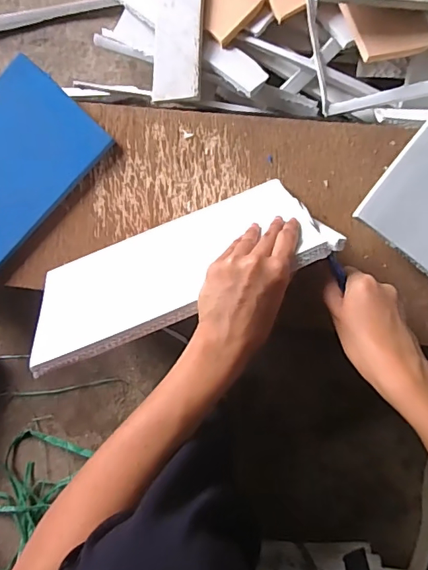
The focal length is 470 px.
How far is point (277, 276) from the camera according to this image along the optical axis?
1.230 feet

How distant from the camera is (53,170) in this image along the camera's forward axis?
54.6 cm

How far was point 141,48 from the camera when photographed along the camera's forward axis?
55.6 cm

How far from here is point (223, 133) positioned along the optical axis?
20.79 inches

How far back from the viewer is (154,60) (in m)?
0.539

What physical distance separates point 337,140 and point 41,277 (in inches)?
14.62

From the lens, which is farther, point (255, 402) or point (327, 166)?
point (255, 402)

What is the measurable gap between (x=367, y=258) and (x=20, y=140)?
0.420 meters

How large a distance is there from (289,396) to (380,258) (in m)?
0.225

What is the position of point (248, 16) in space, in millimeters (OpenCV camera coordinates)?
(38, -308, 531)

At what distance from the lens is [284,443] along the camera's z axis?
0.623 meters

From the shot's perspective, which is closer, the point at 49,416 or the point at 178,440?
the point at 178,440

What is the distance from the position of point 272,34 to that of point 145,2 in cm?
16.1

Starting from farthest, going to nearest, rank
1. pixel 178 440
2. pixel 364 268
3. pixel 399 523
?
pixel 399 523, pixel 364 268, pixel 178 440

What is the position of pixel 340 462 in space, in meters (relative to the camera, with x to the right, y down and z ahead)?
(0.159, 0.224, 0.622)

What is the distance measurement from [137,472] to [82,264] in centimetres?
27.0

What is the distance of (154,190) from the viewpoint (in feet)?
1.769

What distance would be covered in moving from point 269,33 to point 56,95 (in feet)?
0.842

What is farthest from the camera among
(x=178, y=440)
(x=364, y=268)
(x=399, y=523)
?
(x=399, y=523)

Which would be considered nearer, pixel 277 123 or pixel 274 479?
pixel 277 123

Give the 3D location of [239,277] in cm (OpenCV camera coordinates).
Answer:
(1.9, -0.7, 37.9)

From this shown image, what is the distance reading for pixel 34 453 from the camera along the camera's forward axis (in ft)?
2.074

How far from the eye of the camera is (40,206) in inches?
21.66
